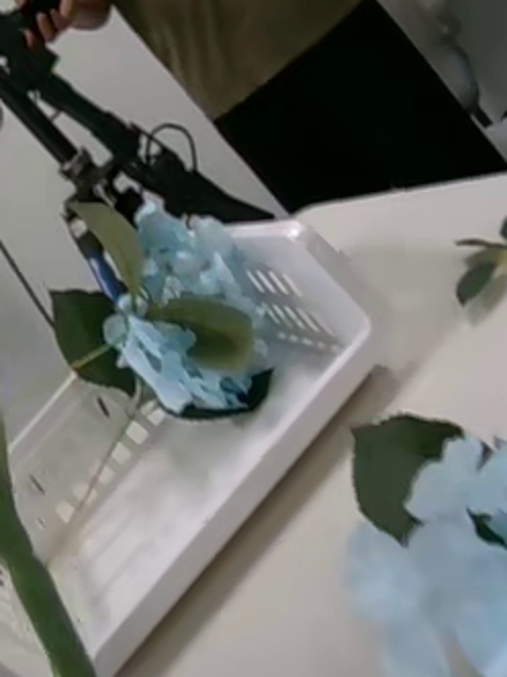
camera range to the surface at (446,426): 0.35 meters
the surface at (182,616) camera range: 0.53 meters
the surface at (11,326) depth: 2.21 meters
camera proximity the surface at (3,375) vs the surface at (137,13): the surface at (137,13)
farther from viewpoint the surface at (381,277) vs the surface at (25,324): the surface at (25,324)
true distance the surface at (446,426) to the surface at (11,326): 2.01 meters
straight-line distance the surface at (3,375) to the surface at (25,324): 0.16 meters
